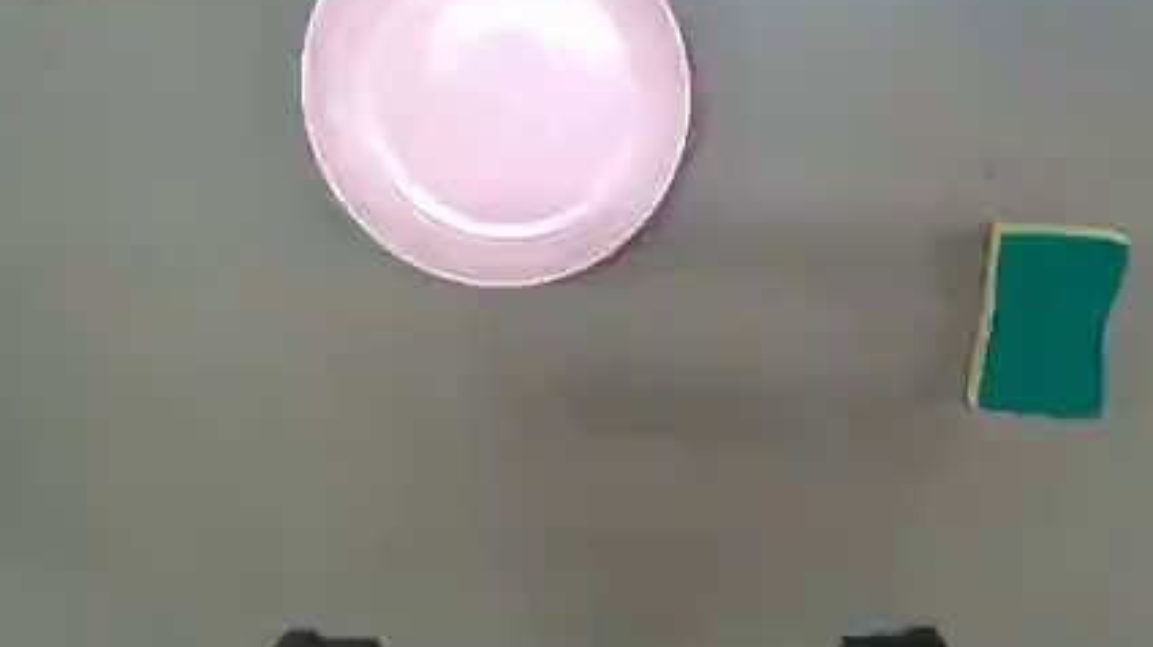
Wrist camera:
Width-wise, the sponge at x=1051, y=322 comes in at 68 mm.
At its longest, the sponge at x=1051, y=322 measures roughly 102 mm.
The distance between the lens and the plate at x=496, y=85 is 552 mm.
